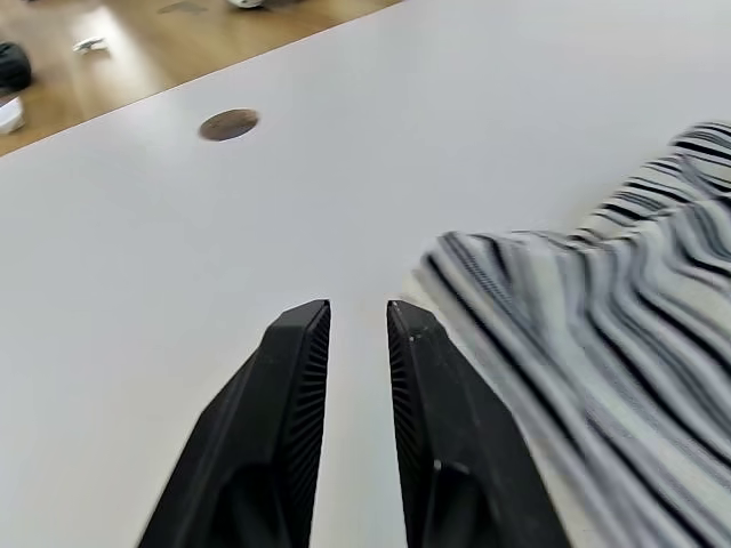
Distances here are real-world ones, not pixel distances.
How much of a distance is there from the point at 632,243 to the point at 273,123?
10.24 inches

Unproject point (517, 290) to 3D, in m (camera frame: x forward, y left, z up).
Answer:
(0.139, -0.060, 0.001)

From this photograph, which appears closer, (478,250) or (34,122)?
(478,250)

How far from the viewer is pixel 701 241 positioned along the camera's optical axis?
154 millimetres

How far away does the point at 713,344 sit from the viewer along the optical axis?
128 mm

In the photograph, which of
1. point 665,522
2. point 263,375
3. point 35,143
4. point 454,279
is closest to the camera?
point 263,375

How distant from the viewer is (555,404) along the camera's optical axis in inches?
4.78

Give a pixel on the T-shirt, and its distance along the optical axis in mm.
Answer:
[618,332], 131 mm

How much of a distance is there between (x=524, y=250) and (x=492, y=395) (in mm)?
100

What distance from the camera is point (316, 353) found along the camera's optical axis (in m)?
0.074

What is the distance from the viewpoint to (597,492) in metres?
0.107

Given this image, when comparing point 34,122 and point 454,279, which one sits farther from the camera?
point 34,122

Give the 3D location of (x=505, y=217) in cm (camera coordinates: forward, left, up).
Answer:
(18.5, -7.4, 4.0)

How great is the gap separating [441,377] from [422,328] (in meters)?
0.014

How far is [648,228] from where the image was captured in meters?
0.156

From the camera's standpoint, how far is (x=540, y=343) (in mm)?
130

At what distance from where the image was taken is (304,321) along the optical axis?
3.07 inches
